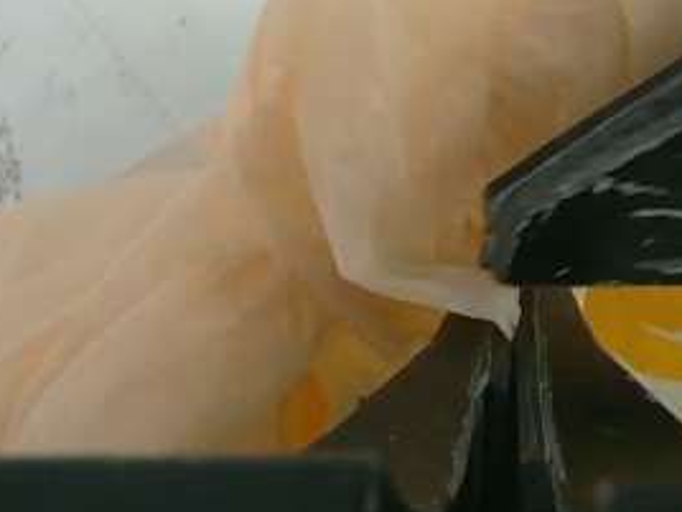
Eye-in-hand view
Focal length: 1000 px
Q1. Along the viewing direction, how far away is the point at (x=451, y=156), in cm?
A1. 11 cm.

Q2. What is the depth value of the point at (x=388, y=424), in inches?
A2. Looks like 3 in.

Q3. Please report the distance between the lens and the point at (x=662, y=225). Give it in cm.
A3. 10 cm.

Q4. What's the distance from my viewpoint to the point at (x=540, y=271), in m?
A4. The camera is 0.10 m from the point at (x=540, y=271).

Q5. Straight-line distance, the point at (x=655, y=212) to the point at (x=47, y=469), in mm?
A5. My estimate is 72 mm.

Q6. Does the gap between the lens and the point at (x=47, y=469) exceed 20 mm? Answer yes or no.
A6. yes

